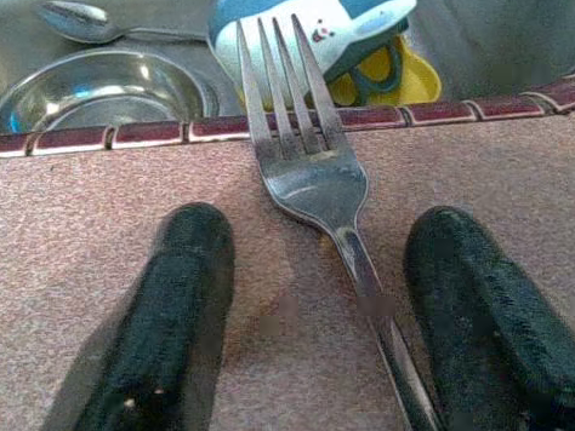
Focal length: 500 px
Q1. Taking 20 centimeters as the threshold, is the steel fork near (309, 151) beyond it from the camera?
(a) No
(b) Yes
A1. (a)

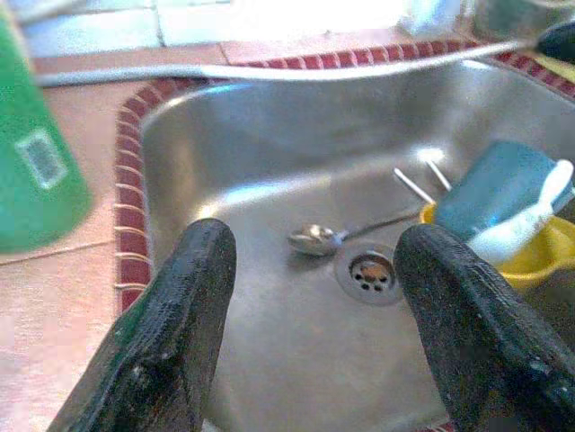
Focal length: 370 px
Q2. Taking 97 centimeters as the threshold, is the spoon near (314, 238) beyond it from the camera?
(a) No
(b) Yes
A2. (a)

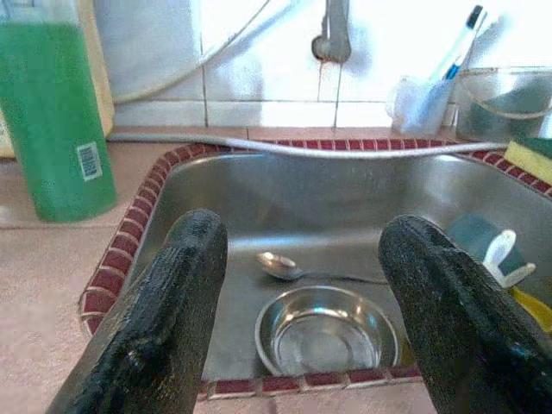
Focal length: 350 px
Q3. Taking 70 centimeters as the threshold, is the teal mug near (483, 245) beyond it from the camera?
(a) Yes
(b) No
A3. (b)

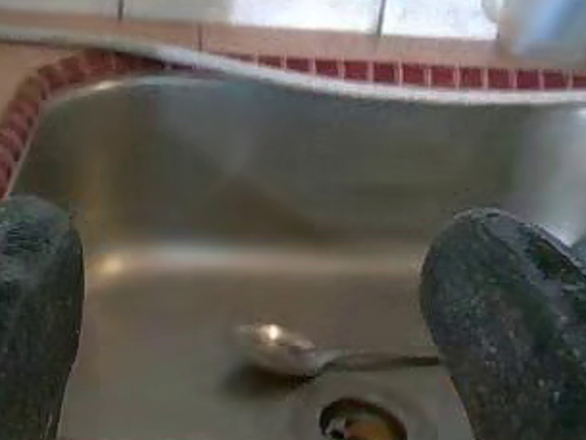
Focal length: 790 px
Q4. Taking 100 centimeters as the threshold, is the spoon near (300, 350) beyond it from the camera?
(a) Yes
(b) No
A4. (b)

